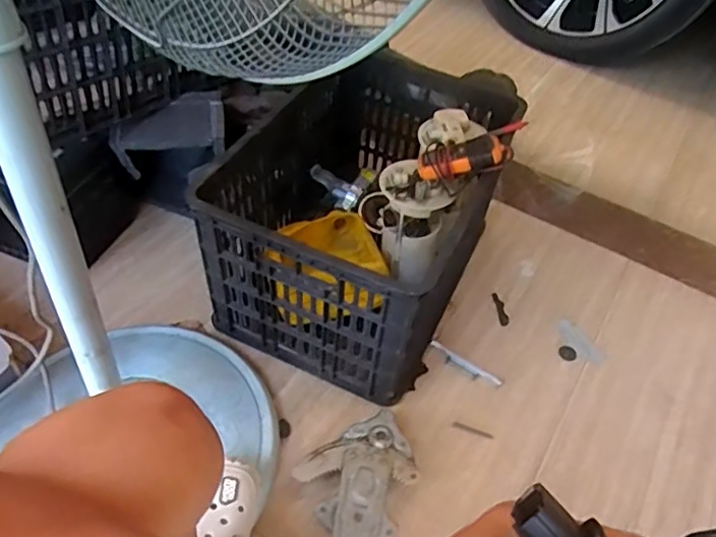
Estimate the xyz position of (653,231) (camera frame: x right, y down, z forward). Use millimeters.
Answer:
(571, -72, 1155)

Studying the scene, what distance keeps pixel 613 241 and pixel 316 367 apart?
633 mm

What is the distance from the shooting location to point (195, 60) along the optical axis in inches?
15.32

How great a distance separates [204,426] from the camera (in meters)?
0.346

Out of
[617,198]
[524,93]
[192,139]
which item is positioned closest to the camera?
[192,139]

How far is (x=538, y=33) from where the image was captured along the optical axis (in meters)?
1.543

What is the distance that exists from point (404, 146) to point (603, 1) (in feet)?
2.471

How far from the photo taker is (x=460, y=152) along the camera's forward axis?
824mm

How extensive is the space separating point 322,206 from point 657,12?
940mm

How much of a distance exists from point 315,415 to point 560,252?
0.542 metres

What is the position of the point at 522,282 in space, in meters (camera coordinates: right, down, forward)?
(0.284, 0.024, 1.034)

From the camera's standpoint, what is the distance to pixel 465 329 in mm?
962

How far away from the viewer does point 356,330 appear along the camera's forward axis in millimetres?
777

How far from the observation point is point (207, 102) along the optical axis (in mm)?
909

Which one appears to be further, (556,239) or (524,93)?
(524,93)

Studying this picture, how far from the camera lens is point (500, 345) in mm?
950

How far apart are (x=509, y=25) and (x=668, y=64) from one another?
16.86 inches

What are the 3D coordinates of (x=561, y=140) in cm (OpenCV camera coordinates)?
(45.0, -28.1, 131.7)

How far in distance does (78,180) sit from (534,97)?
3.446 feet

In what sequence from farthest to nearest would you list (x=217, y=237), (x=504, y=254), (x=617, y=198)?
1. (x=617, y=198)
2. (x=504, y=254)
3. (x=217, y=237)

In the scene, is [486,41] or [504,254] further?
[486,41]

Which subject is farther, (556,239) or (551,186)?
(551,186)

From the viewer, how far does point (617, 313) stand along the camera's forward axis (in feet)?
3.275
